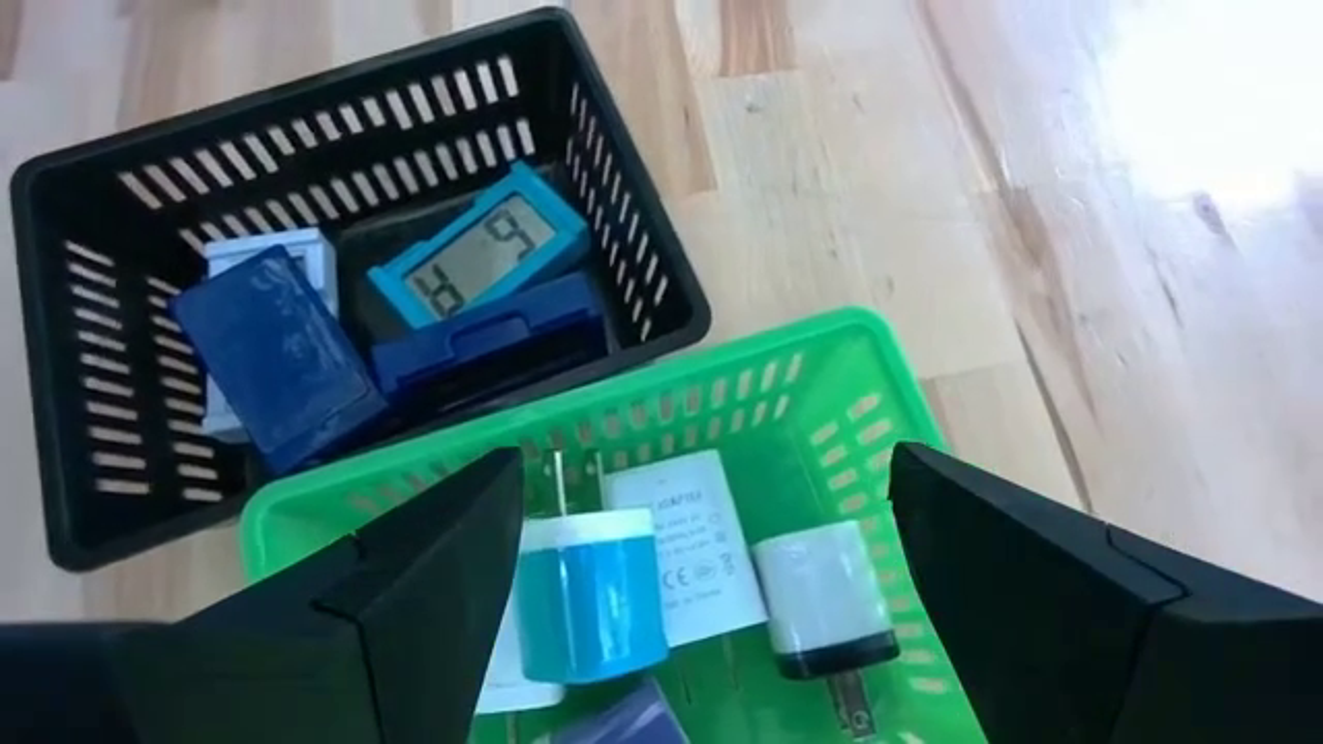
Query: The white plug: how wide in inches? Digits only.
Result: 1.1
Query: What distance is the teal-and-white cylinder from the camera at in inches? Digits only.
Result: 5.7
Query: Estimate depth: the blue display. (Unit: inches) Digits only.
Result: 8.3
Query: How far does the white plug lie from the point of view of this shot in inches? Digits only.
Result: 6.4
